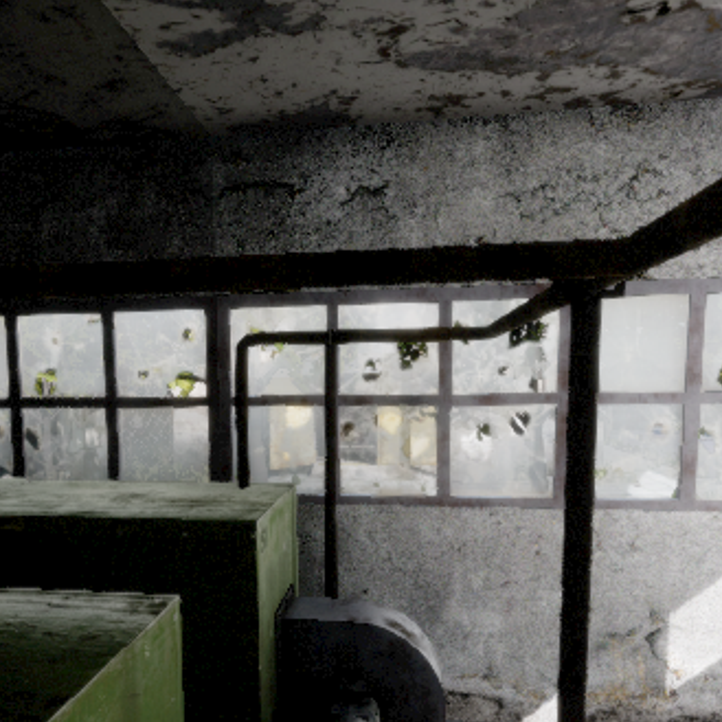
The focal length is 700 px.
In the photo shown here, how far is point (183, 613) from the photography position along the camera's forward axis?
5.33m

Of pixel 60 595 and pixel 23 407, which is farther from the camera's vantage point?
pixel 23 407

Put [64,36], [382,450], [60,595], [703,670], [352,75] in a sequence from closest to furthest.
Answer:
[60,595]
[64,36]
[352,75]
[703,670]
[382,450]

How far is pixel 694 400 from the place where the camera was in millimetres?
8108

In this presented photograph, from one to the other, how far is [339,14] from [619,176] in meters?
3.76

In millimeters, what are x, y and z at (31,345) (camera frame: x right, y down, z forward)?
(-9010, -359, 18463)

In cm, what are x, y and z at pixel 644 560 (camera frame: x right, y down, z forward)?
(312, 229, 804)

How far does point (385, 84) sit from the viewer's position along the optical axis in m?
7.30

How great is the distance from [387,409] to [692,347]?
2302 cm

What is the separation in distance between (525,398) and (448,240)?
1.97 metres

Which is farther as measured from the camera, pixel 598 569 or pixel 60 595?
pixel 598 569

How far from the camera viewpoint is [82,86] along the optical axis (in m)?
6.90

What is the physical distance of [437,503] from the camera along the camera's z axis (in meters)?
8.22

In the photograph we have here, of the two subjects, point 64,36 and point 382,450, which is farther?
point 382,450

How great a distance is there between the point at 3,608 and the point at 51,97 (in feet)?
18.6

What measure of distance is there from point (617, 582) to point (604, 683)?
1202 mm

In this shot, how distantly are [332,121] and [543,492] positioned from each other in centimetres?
882

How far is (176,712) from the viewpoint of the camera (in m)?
3.27

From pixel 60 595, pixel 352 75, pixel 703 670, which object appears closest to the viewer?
pixel 60 595

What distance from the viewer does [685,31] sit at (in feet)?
21.7

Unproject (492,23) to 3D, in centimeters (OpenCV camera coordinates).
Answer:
(99, -263, 623)

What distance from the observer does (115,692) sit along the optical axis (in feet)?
8.39

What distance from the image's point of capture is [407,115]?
814 cm
